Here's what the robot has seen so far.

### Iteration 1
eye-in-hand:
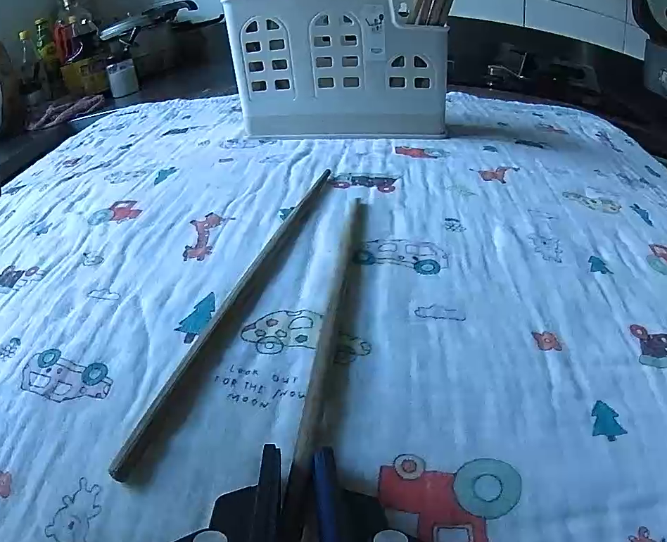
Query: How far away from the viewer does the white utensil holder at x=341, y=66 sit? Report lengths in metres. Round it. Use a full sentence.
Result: The camera is separated from the white utensil holder at x=341, y=66 by 0.35m.

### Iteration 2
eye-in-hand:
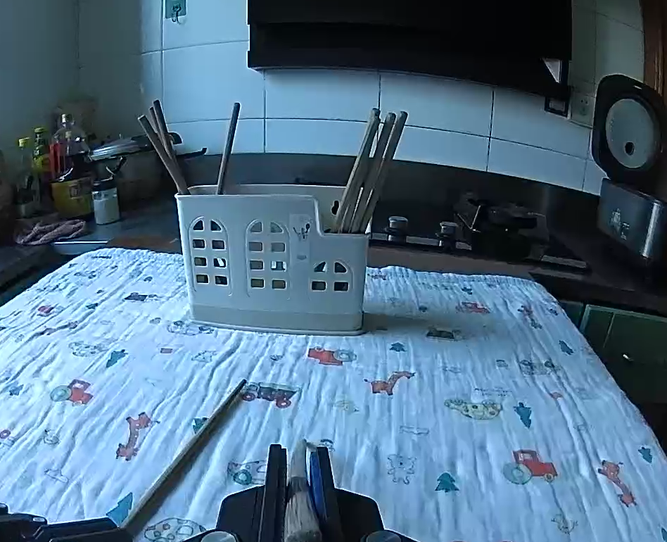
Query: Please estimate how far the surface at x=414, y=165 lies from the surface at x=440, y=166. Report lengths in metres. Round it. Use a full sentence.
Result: The surface at x=440, y=166 lies at a distance from the surface at x=414, y=165 of about 0.08m.
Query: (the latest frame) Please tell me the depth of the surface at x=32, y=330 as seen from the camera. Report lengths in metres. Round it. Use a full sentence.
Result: The camera's distance to the surface at x=32, y=330 comes out to 0.42m.
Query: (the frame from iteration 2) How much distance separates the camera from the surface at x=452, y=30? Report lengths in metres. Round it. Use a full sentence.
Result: The surface at x=452, y=30 has a depth from the camera of 1.01m.
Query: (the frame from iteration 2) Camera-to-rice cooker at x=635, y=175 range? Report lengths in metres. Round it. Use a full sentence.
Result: From the lens, the rice cooker at x=635, y=175 is about 1.00m away.
